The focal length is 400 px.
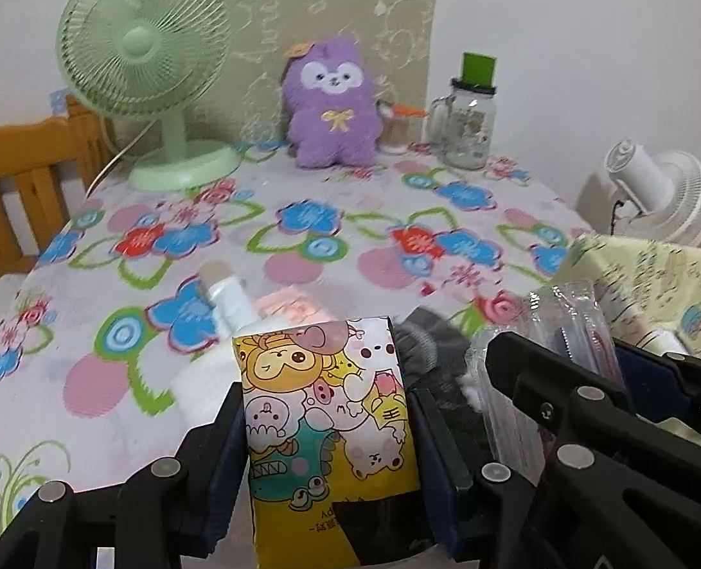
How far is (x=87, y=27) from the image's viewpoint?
29.8 centimetres

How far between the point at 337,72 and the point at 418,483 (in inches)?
22.44

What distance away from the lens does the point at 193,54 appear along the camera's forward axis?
368 mm

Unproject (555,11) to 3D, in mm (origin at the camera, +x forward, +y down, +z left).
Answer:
(560, -532, -409)

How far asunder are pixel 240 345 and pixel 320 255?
26.8 cm

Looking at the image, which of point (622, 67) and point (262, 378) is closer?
point (262, 378)

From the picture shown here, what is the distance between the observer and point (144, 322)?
28.7 cm

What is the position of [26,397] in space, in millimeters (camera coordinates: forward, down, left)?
(212, 84, 241)

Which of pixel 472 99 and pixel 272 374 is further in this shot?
pixel 472 99

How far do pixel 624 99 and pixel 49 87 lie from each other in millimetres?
1191

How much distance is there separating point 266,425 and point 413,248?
0.319m

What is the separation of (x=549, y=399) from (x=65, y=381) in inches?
11.81

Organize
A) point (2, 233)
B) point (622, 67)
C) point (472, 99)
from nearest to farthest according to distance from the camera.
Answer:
point (472, 99)
point (2, 233)
point (622, 67)

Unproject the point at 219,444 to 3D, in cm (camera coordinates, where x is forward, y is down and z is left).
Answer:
(8.2, 3.7, 3.0)

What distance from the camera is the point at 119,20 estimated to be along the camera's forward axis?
0.302 m

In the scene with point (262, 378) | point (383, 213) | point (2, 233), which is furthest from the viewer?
point (2, 233)

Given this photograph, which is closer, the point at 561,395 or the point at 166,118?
the point at 561,395

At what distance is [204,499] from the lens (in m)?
0.066

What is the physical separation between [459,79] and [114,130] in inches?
23.10

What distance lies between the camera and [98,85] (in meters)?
0.346

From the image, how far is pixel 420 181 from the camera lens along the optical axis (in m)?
0.536

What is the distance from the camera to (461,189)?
525mm

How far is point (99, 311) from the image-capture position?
0.961 ft
